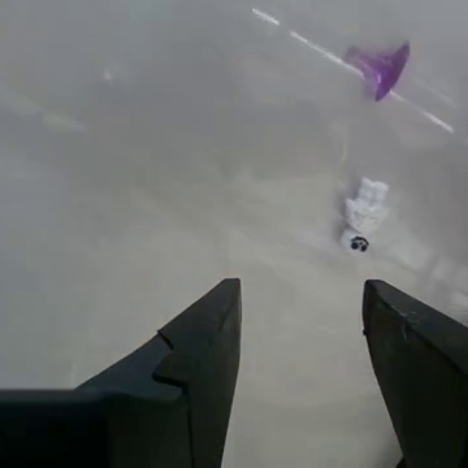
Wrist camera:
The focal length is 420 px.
Q1. Would a straight approach by the gripper miss the black spider by more than 10 millimeters?
(A) Yes
(B) No
A1. (A) Yes

Q2. In which horizontal direction in the image must the white skeleton be moved to line up with the gripper?
(A) left
(B) right
A2. (A) left

Q3. Does the gripper overshoot the black spider with its fingertips when it advances 43 millimeters in its pointing direction?
(A) No
(B) Yes
A3. (A) No

